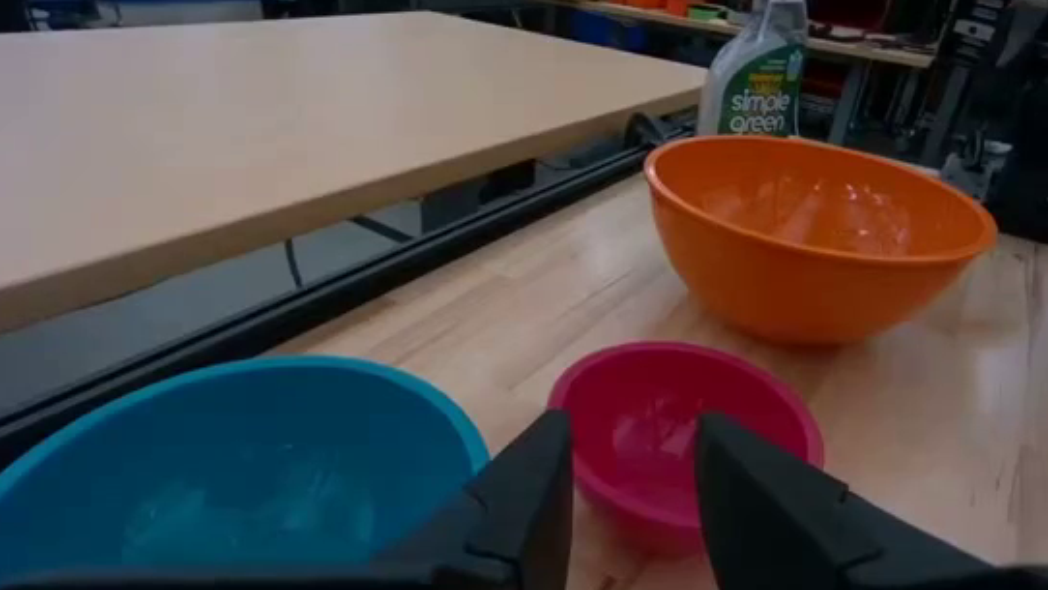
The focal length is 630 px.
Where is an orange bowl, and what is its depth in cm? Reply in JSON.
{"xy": [871, 233], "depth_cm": 46.2}
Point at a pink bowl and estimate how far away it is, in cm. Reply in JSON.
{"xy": [635, 393], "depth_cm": 31.4}
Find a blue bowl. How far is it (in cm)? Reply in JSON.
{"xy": [273, 461], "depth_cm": 25.4}
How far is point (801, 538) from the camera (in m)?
0.07
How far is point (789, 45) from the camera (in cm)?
62.7
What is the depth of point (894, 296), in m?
0.35
